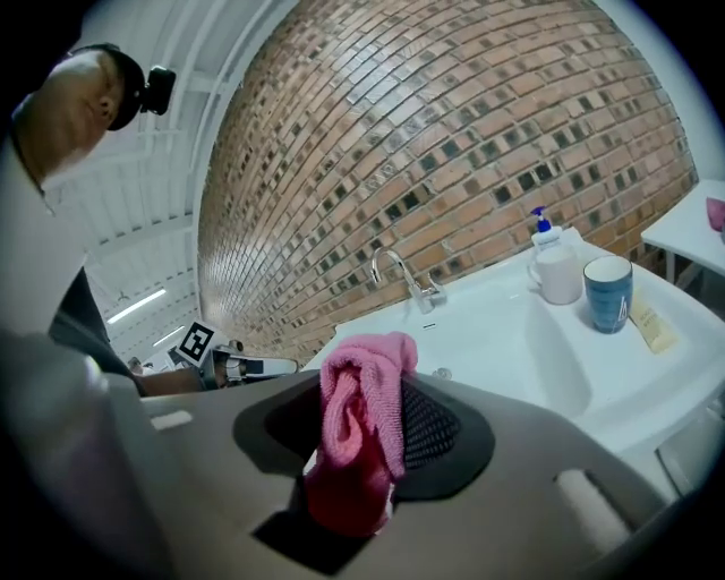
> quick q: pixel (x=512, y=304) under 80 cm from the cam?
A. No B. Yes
B
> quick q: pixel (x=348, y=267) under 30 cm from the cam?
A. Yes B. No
B
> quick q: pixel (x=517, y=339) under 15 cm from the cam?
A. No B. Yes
A
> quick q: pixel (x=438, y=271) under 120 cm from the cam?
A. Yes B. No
A
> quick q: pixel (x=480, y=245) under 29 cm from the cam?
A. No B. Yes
A
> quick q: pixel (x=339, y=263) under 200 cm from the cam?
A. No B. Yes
B
